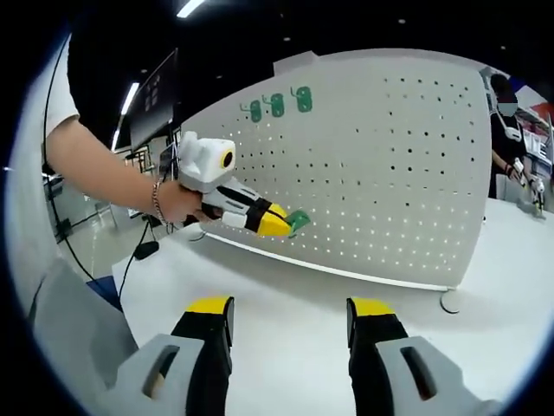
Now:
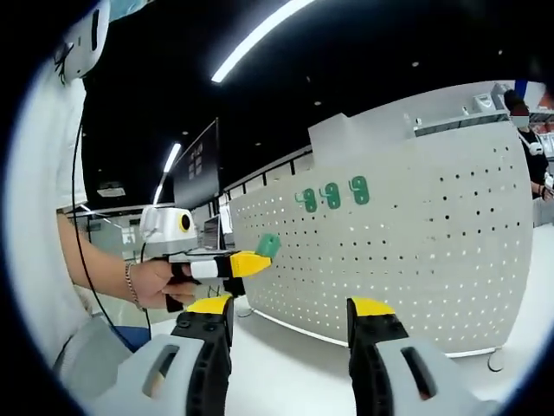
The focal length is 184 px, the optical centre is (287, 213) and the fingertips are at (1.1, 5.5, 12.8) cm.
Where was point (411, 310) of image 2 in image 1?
[368, 239]
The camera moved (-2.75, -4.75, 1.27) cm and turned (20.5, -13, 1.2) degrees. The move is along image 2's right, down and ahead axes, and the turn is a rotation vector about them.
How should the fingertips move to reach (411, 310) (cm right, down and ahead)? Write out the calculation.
In image 1: (368, 239)
Lens distortion: too large to triangulate
Estimated depth ≈ 21.4 cm
Right of the camera ≈ 20.0 cm
Down from the camera ≈ 15.7 cm
Offset = (right, down, depth) - fingertips = (20.0, 15.7, 21.4) - (1.1, 5.5, 12.8) = (18.9, 10.2, 8.6) cm
Between the fingers? no
